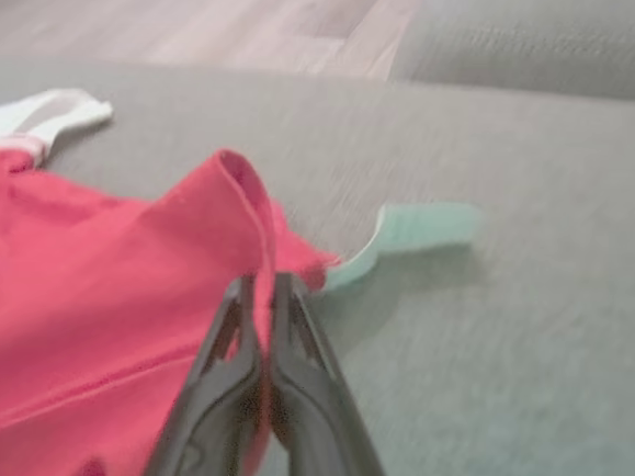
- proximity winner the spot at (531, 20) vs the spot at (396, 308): the spot at (396, 308)
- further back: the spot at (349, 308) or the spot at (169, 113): the spot at (169, 113)
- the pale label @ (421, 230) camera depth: 19.5 cm
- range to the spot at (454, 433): 14.8 cm
